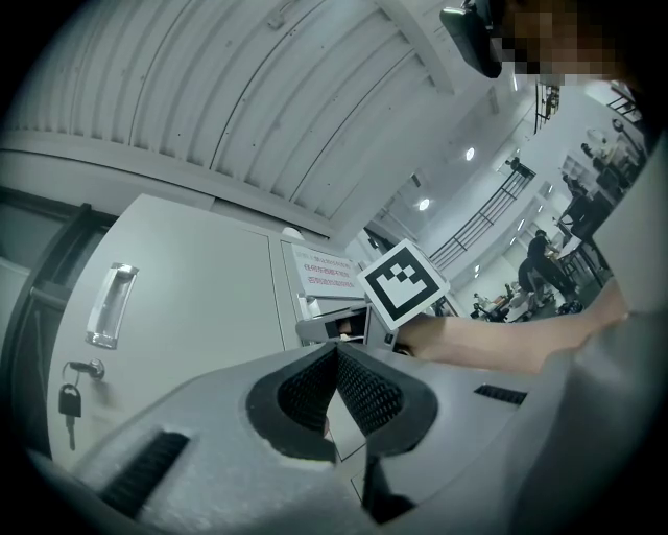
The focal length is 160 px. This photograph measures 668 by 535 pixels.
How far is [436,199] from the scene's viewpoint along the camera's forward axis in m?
4.657

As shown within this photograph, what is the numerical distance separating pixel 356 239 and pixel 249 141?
5.701 ft

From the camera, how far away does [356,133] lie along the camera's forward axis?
1093 millimetres

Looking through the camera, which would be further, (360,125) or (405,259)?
(360,125)

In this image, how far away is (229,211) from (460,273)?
22.760ft

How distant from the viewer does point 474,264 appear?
15.645 ft

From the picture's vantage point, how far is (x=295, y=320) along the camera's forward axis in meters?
0.244

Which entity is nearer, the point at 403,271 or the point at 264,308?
the point at 403,271

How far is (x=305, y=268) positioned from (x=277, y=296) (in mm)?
110

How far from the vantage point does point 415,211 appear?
4.890 meters

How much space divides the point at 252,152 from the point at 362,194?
1.020 metres

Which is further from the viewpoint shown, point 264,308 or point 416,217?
point 416,217

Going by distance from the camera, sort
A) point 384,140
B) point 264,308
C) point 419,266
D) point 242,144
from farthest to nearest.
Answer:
point 384,140, point 242,144, point 264,308, point 419,266

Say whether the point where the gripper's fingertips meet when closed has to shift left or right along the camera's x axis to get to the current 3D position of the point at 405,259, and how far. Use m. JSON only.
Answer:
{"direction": "right", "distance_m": 0.060}

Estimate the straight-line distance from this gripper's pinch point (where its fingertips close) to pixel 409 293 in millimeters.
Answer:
70

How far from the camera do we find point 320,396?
0.076 m

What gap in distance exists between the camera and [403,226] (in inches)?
202.01

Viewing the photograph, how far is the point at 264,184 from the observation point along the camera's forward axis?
1.193 metres

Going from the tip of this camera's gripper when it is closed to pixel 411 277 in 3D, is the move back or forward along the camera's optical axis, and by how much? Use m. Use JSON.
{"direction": "forward", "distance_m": 0.026}

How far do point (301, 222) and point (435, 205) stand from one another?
5.514 metres

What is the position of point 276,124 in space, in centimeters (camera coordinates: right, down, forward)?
(-41.3, -101.4, 87.8)

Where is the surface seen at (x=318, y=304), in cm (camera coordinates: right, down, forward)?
(-2.8, 7.6, 30.0)

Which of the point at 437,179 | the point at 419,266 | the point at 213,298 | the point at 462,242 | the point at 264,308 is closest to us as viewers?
the point at 419,266

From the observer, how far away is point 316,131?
1004mm

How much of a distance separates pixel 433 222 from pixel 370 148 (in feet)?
18.078

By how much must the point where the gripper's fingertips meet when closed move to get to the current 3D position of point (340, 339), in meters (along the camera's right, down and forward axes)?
(0.001, 0.033, 0.066)

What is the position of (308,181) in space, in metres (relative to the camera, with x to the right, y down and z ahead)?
(-0.224, -0.755, 1.310)
